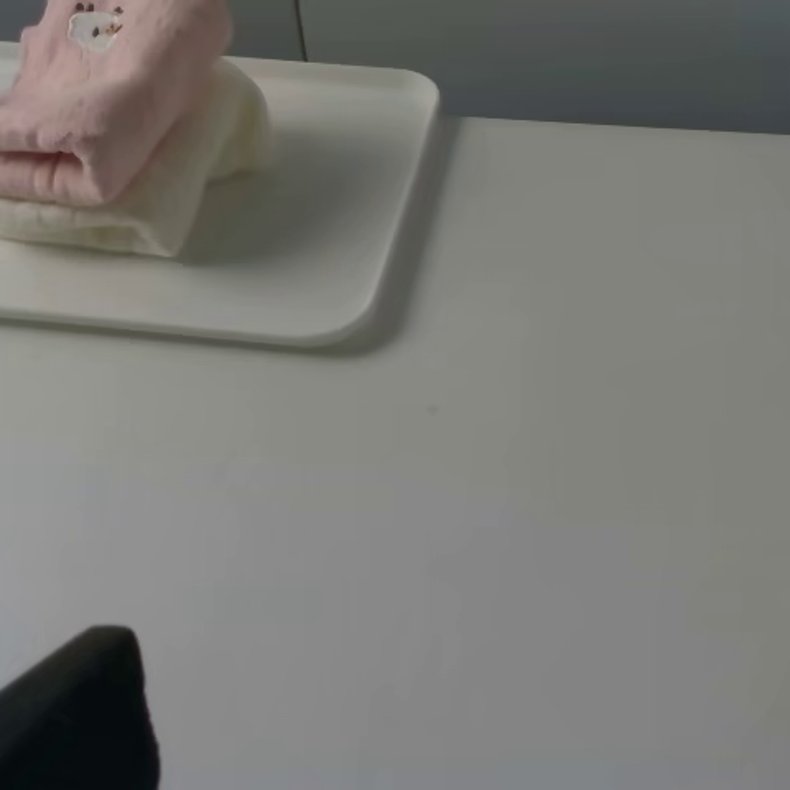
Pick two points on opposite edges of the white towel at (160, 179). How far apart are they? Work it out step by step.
Real span ~ 13.1 cm
Edges: (49, 243), (267, 118)
Span in the image = sqrt((267 - 49)**2 + (243 - 118)**2) = 251 px
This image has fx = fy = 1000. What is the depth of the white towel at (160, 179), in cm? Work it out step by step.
Depth = focal length * real span / span in the image = 1000 * 13.1 / 251 = 52.2 cm
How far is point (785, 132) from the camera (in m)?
0.69
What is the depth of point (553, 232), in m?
0.55
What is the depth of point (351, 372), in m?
0.48
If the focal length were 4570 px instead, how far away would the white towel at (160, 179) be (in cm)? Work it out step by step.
Depth = focal length * real span / span in the image = 4570 * 13.1 / 251 = 238.5 cm
